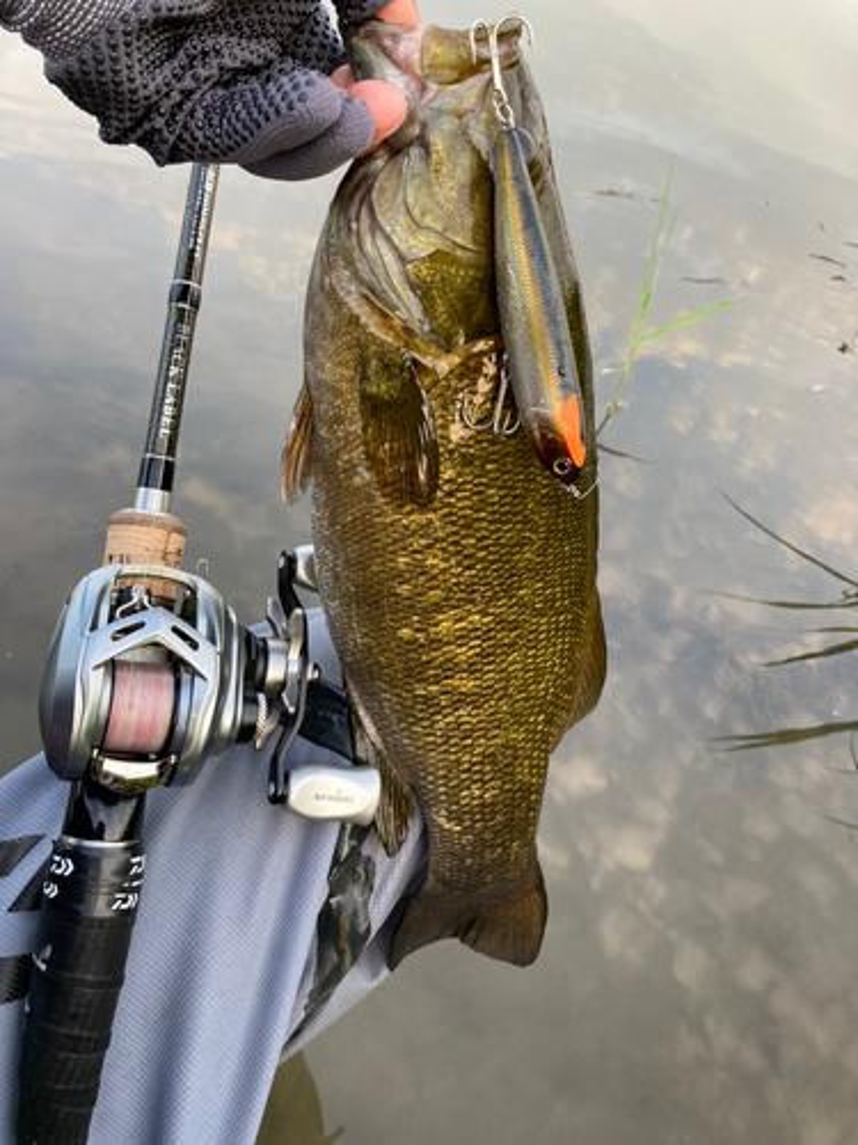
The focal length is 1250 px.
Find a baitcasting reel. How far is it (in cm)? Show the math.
Pixel: (193, 688)
Edges: (51, 646), (376, 772)
Span in the image = √((376 − 51)² + (772 − 646)²) = 349 px
True span ≈ 12.0 cm
Distance = focal length × true span / span in the image = 1250 × 12.0 / 349 = 43.0 cm
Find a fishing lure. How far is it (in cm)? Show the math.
Pixel: (531, 291)
Edges: (481, 21), (563, 484)
Span in the image = √((563 − 481)² + (484 − 21)²) = 470 px
True span ≈ 16.1 cm
Distance = focal length × true span / span in the image = 1250 × 16.1 / 470 = 42.8 cm
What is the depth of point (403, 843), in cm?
53.2
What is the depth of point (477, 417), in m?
0.48
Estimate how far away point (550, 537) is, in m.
0.51
